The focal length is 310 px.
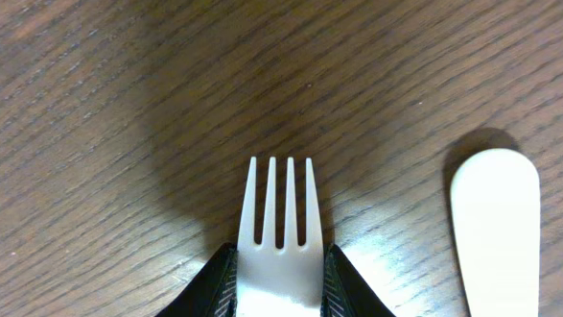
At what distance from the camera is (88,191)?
9.2 centimetres

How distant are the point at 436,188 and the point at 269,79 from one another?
56 millimetres

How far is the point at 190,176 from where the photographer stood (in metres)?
0.09

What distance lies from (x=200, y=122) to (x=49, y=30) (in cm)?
4.5

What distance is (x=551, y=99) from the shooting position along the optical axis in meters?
0.08

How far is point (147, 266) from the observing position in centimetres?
9.9

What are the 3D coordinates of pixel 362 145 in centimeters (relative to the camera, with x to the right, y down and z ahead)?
(2.2, -0.4, 8.6)

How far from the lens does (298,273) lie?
0.10m

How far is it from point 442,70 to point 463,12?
14mm

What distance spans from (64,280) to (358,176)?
0.10 m

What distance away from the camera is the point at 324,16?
77 millimetres

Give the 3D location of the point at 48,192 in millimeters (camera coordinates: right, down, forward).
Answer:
(-70, 10, 93)

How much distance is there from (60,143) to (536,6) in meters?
0.13

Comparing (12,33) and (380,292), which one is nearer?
(12,33)

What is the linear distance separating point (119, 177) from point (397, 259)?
87 millimetres

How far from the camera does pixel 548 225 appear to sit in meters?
0.09

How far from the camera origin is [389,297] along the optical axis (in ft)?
0.33

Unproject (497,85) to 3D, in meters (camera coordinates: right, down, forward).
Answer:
(0.056, -0.019, 0.080)

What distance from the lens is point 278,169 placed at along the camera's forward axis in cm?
8.8
